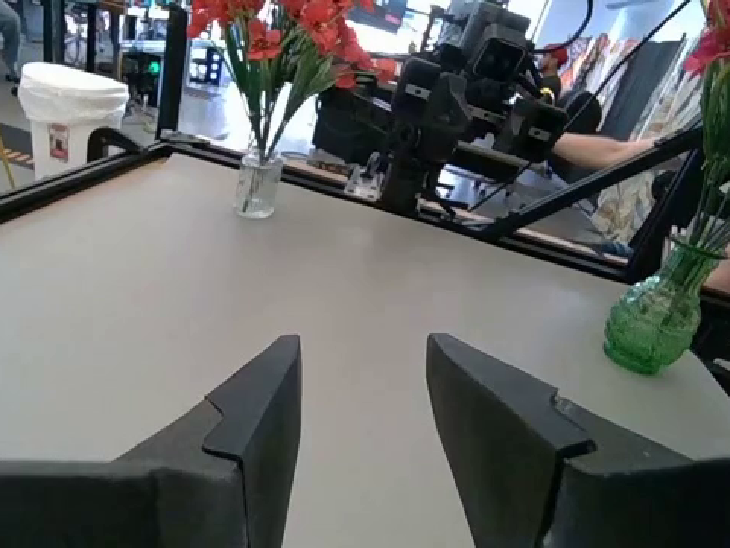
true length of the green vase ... 130 mm.
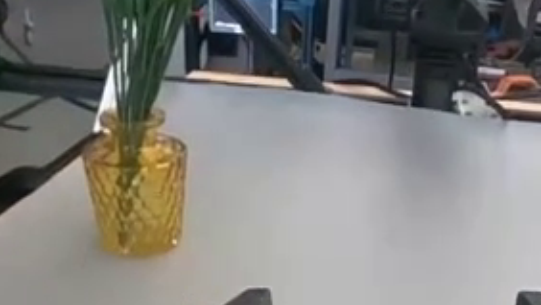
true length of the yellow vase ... 96 mm.
